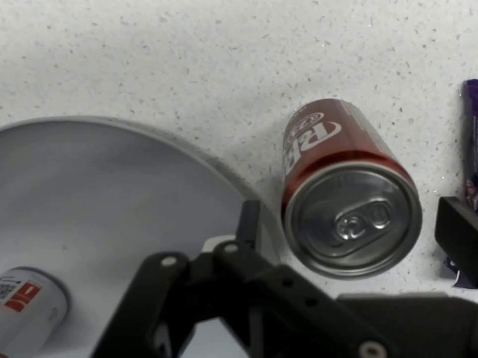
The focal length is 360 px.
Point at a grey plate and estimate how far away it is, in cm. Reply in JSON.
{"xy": [86, 195], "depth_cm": 25.4}
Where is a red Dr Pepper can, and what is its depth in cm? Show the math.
Position in the image: (350, 205)
Endpoints: (284, 188), (415, 188)
Size in the image = 415 - 284 = 131 px
True size: about 5.0 cm
Depth = focal length * true size / size in the image = 360 * 5.0 / 131 = 13.7 cm
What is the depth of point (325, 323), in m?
0.076
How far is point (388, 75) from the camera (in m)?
0.220
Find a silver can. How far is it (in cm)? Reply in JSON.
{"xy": [11, 317], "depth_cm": 24.2}
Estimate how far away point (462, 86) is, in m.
0.222
